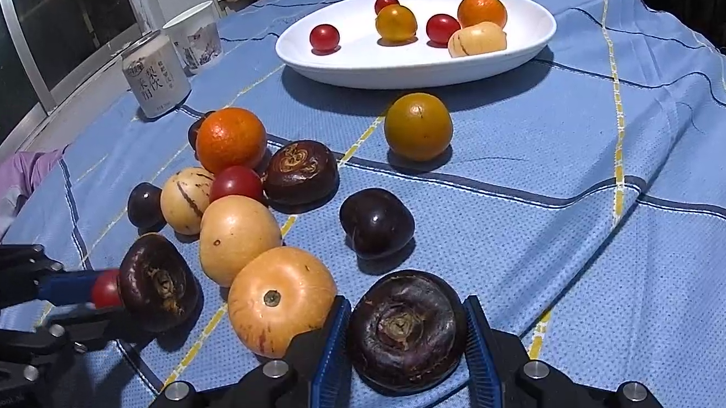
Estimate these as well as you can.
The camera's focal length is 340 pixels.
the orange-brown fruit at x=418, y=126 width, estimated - 36 mm
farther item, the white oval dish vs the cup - the cup
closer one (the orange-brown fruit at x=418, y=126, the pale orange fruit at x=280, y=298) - the pale orange fruit
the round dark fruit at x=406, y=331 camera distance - 105 mm
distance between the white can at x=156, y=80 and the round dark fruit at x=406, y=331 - 359 mm
